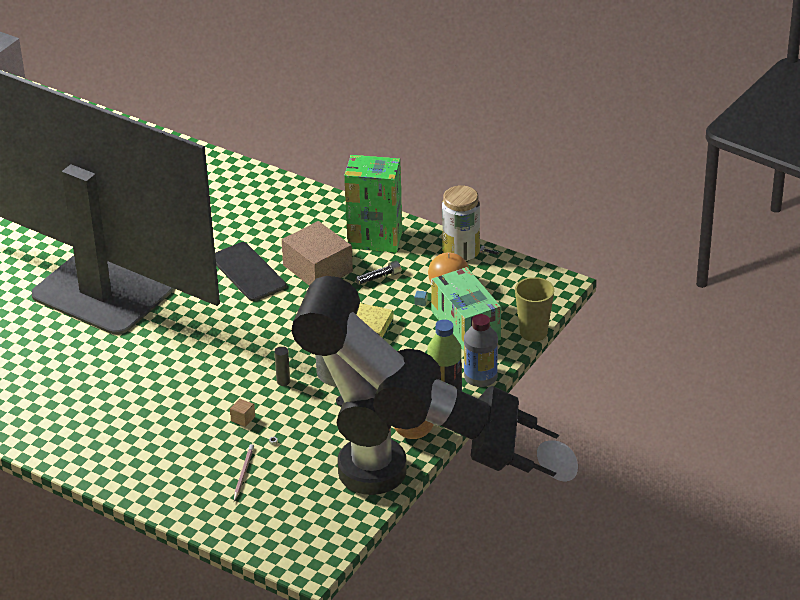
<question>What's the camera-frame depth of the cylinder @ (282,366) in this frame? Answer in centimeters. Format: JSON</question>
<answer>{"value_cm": 367}</answer>
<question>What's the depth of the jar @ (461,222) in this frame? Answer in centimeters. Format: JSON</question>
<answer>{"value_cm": 389}</answer>
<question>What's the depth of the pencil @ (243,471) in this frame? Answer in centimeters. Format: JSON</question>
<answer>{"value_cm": 352}</answer>
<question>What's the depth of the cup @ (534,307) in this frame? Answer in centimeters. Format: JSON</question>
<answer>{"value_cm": 371}</answer>
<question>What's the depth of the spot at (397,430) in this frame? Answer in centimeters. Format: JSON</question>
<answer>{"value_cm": 356}</answer>
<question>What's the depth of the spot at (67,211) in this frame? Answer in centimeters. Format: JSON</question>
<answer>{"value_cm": 382}</answer>
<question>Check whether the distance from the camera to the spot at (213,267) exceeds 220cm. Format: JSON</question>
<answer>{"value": true}</answer>
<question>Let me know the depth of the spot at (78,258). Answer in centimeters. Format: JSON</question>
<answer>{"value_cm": 384}</answer>
